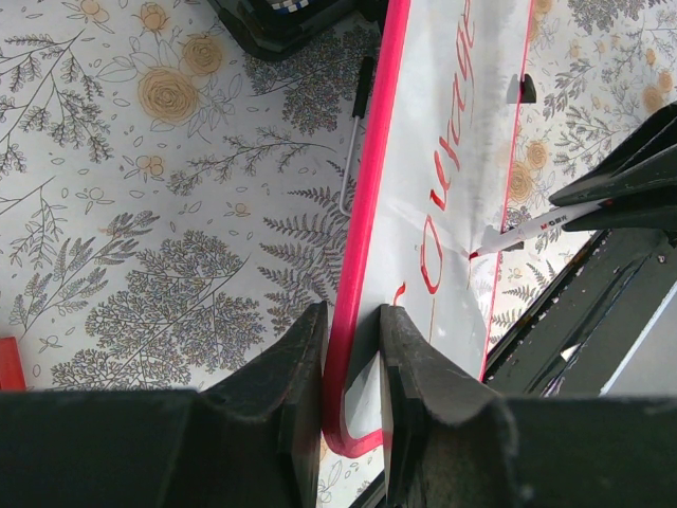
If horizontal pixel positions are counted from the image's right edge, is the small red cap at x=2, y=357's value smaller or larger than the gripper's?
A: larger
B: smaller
A
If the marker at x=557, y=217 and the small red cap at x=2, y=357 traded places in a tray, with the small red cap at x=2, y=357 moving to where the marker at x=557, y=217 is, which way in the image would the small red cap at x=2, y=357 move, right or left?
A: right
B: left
A
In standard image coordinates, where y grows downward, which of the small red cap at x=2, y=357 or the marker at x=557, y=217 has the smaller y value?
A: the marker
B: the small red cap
A
